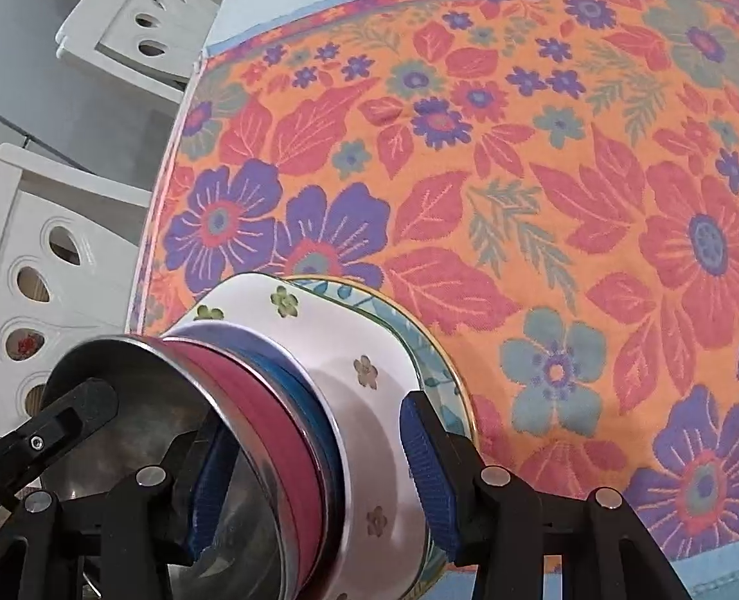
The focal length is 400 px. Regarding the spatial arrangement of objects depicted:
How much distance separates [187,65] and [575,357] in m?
0.617

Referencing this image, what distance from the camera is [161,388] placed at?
12.7 cm

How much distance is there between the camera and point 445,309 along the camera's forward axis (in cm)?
21.4

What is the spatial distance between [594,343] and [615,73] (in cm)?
19.9

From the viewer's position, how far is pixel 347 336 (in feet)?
0.593

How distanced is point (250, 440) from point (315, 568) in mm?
53

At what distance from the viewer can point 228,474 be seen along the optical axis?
90mm

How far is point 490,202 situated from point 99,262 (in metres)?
0.411

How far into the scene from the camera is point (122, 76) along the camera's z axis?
0.385 meters

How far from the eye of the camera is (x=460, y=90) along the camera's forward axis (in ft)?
0.819

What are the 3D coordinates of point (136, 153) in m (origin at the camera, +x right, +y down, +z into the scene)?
(-0.665, -0.436, 0.953)

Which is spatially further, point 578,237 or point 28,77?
point 28,77

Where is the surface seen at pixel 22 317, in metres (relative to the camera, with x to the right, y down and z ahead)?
(-0.350, 0.018, 0.289)

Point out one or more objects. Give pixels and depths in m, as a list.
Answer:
- flowered plate (364,358): 0.178 m
- steel bowl (144,422): 0.128 m
- teal-rimmed plate (436,358): 0.180 m

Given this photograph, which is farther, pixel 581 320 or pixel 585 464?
pixel 581 320

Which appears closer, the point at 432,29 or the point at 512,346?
the point at 512,346

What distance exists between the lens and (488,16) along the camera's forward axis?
0.864ft

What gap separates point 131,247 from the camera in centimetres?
41.5
